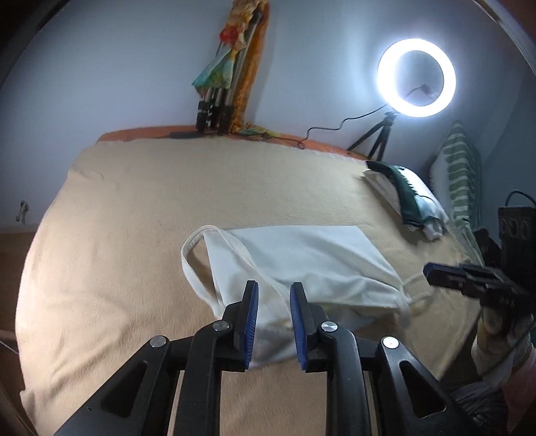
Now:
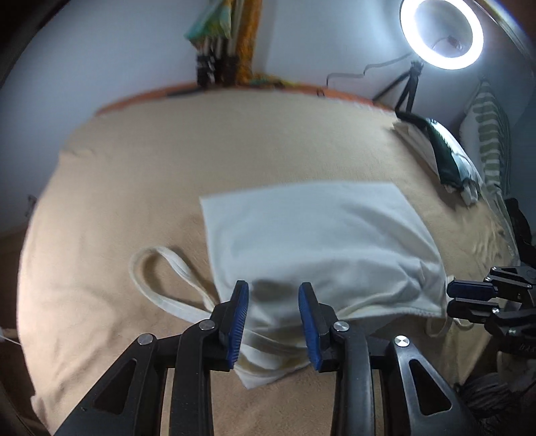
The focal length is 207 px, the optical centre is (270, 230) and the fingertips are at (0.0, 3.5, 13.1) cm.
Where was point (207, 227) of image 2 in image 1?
[208, 253]
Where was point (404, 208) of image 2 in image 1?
[365, 245]
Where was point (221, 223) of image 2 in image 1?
[220, 250]
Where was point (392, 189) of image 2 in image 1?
[355, 230]
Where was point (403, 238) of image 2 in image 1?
[364, 267]
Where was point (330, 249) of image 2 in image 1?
[303, 272]
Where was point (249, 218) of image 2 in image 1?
[239, 248]
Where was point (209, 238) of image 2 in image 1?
[210, 261]
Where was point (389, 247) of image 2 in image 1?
[353, 273]
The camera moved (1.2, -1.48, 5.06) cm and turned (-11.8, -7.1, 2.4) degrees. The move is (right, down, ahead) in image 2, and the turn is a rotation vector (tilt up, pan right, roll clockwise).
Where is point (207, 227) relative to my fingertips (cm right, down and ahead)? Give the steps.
Match in image 1: (208, 253)
Lens distortion: small
With the camera's turn undone = (208, 253) rotated by (11.8, 7.1, -2.4) degrees = (235, 212)
Shift in x = 235 - 207 = 28 px
Pixels from centre = 235 - 270 = -35 px
Depth = (focal length * move right - pixels from centre * move ahead) / shift = (207 * 1.2 - (-35) * 5.06) / 28 = (248.4 - (-177.1)) / 28 = 425.5 / 28 = 15.2 cm
Right of the camera: about -4.8 cm
Down from the camera: about -0.3 cm
From the fingertips = (right, down, depth) - fingertips = (-4.8, -0.3, 15.2) - (0.0, 3.5, 13.1) = (-4.8, -3.8, 2.1) cm
Would closing now pinch that exact spot? no
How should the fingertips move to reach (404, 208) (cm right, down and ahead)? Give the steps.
Match in image 1: (365, 245)
Lens distortion: too large to triangulate
Depth: about 21.0 cm
Right of the camera: about 16.1 cm
Down from the camera: about -2.7 cm
From the fingertips = (right, down, depth) - fingertips = (16.1, -2.7, 21.0) - (0.0, 3.5, 13.1) = (16.1, -6.2, 7.9) cm
Would closing now pinch that exact spot? no
